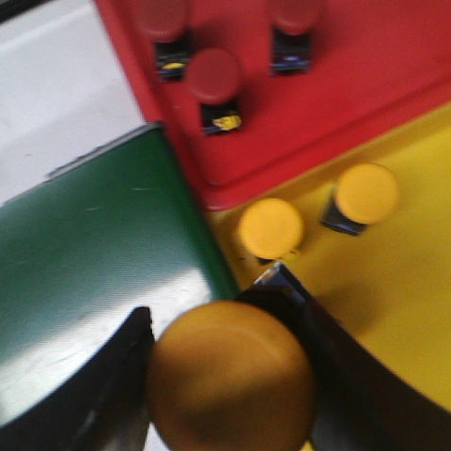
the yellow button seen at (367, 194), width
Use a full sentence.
To grasp the yellow button seen at (367, 194), the gripper must open about 1.5 inches.
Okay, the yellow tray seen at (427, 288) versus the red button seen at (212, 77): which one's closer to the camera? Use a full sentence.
The yellow tray seen at (427, 288) and the red button seen at (212, 77) differ in depth, and the closer of them is the red button.
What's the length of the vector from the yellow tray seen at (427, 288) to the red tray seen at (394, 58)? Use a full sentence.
The Euclidean distance from the yellow tray seen at (427, 288) to the red tray seen at (394, 58) measures 7.1 inches.
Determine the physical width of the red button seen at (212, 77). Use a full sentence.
A gripper closing on the red button seen at (212, 77) needs an opening of about 1.3 inches.
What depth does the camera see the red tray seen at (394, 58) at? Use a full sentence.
The depth of the red tray seen at (394, 58) is 14.5 inches.
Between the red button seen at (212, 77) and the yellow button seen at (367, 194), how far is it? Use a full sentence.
Between the yellow button seen at (367, 194) and the red button seen at (212, 77), the distance is 4.8 inches.
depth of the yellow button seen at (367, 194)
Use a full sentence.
The distance from the camera to the yellow button seen at (367, 194) comes out to 11.0 inches.
